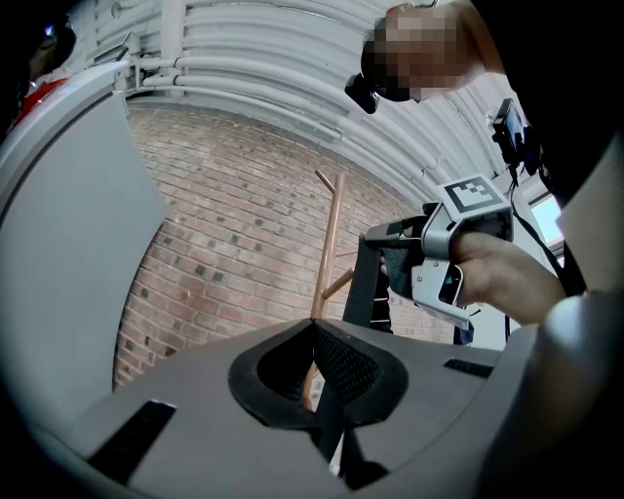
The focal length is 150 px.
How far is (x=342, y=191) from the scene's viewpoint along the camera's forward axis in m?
0.444

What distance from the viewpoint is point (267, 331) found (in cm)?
8.4

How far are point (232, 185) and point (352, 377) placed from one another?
0.851 metres

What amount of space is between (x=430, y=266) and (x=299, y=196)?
0.786 metres

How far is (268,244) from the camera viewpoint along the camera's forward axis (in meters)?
0.649

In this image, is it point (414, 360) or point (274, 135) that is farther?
point (274, 135)

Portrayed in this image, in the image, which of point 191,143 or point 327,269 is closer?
point 327,269

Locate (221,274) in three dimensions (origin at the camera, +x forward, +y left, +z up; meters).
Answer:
(0.531, 0.362, -0.105)

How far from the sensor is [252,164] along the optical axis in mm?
771

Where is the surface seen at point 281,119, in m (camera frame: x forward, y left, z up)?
(1.043, 0.275, 1.145)

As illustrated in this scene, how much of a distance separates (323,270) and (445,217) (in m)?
0.253

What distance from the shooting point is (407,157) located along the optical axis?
3.545ft

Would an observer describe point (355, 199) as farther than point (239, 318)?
Yes

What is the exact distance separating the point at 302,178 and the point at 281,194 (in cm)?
20.9

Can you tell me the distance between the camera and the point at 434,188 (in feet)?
3.807

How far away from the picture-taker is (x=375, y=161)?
3.741ft

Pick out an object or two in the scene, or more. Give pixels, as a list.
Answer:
- marker cube (475,194)

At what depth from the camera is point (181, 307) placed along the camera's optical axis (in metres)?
0.429
